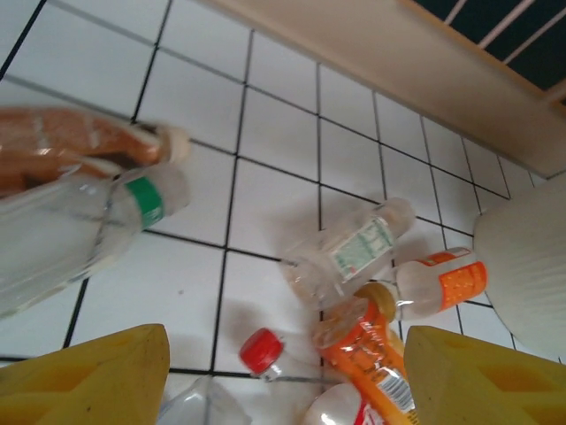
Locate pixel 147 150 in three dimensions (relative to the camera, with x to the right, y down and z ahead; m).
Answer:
(-0.103, -0.049, 0.267)

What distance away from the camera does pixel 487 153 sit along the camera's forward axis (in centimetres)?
62.6

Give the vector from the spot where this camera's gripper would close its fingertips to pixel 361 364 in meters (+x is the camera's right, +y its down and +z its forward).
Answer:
(0.059, 0.079, 0.170)

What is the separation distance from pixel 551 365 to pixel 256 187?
0.297 m

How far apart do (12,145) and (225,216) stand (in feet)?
0.537

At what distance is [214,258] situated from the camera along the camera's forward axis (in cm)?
29.7

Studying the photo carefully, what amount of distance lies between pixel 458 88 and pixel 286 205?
40.0 centimetres

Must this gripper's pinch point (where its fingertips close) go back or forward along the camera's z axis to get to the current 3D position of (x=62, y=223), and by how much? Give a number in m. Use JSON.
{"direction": "forward", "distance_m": 0.108}

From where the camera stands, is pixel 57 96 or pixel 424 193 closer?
pixel 57 96

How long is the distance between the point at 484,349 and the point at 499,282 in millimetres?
438

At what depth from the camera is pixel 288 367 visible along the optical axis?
291 millimetres

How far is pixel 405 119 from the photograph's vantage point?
0.536 m

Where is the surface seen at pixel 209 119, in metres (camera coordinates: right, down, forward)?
(-0.073, -0.096, 0.354)

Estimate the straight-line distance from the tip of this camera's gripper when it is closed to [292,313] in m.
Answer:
0.225

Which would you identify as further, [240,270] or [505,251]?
[505,251]

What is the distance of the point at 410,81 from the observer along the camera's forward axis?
553 mm

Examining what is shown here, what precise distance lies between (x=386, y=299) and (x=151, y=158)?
233mm

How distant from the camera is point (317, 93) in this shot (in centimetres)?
45.5

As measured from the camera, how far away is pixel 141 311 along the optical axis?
0.254 m

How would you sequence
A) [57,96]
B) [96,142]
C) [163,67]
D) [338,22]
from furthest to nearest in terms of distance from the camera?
1. [338,22]
2. [163,67]
3. [57,96]
4. [96,142]

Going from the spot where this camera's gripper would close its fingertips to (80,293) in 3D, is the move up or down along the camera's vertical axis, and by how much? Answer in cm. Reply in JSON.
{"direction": "down", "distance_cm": 2.0}

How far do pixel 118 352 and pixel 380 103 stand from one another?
0.520m

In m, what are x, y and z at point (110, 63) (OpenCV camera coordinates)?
(-0.159, -0.141, 0.324)

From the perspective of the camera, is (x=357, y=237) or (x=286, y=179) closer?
(x=357, y=237)

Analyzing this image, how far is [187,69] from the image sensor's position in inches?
14.38

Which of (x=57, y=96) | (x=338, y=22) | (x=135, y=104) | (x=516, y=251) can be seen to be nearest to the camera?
(x=57, y=96)

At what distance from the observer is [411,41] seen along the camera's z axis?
0.493 meters
